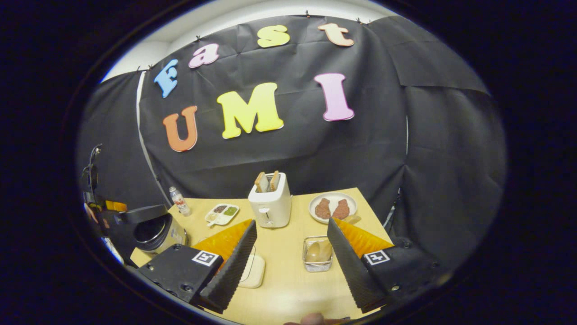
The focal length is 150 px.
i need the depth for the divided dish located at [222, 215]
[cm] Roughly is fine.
approximately 61 cm
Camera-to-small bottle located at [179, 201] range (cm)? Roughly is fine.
approximately 58 cm
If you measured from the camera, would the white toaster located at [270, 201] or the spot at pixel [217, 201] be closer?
the white toaster located at [270, 201]
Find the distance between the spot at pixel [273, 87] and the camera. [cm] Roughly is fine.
approximately 70 cm
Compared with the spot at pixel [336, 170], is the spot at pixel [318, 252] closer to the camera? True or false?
true
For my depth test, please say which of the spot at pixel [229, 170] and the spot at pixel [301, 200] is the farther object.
the spot at pixel [229, 170]
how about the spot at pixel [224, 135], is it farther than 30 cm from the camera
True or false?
true
